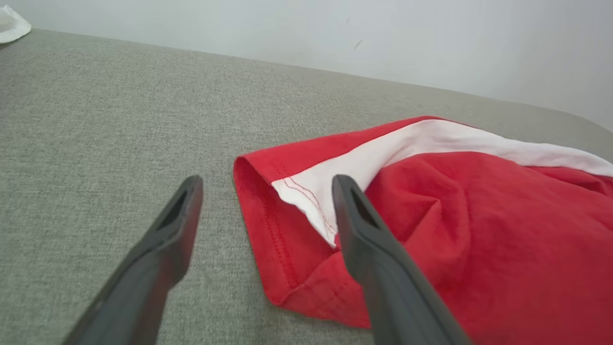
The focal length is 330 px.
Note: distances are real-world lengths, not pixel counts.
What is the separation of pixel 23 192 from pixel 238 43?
432 mm

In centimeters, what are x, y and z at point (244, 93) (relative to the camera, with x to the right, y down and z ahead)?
(-5.3, -6.7, 26.9)

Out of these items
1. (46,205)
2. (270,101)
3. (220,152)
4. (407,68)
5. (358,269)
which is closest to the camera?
(358,269)

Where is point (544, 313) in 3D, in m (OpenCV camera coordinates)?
(0.096, 0.057, 0.137)

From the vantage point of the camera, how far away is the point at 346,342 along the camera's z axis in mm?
137

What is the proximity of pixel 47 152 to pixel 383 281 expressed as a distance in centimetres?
18.1

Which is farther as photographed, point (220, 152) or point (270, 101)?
point (270, 101)

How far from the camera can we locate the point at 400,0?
21.19 inches

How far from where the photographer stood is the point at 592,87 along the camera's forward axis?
2.414 feet

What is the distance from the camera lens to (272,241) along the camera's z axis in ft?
0.492

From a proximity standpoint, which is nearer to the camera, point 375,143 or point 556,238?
point 556,238

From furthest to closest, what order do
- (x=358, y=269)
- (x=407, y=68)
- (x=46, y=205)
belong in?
(x=407, y=68) > (x=46, y=205) > (x=358, y=269)

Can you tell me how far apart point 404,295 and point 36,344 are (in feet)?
0.403

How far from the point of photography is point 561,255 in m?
0.146

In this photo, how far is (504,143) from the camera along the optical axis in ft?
0.757

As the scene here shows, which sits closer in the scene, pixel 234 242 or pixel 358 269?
pixel 358 269

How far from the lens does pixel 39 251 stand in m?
0.118

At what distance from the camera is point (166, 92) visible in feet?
0.770

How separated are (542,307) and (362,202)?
10.2cm

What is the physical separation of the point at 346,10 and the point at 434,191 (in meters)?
0.440

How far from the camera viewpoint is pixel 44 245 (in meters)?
0.121

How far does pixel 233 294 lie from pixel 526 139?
0.375m

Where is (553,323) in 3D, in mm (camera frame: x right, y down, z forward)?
(99, 61, 137)
